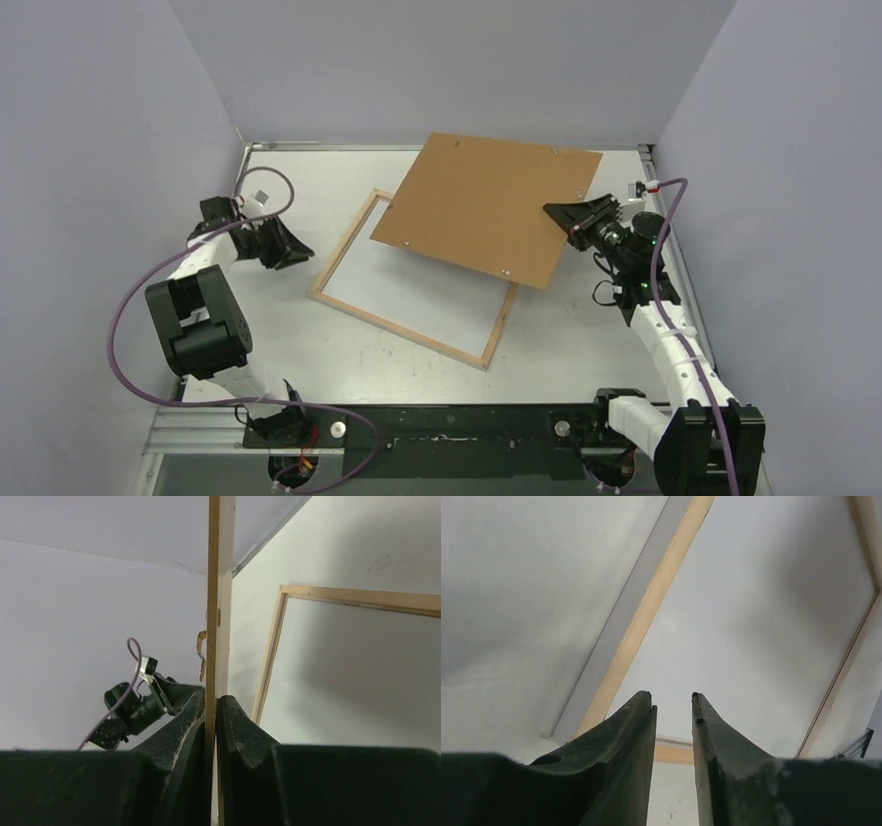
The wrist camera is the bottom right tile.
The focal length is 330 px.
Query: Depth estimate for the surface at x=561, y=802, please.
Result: 5.0 centimeters.
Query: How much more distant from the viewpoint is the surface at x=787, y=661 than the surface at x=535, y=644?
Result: 20.5 centimeters.
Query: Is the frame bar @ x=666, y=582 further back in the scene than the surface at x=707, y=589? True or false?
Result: False.
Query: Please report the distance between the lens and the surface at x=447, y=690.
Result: 16.4 centimeters.
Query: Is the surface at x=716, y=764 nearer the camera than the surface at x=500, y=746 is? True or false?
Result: True.
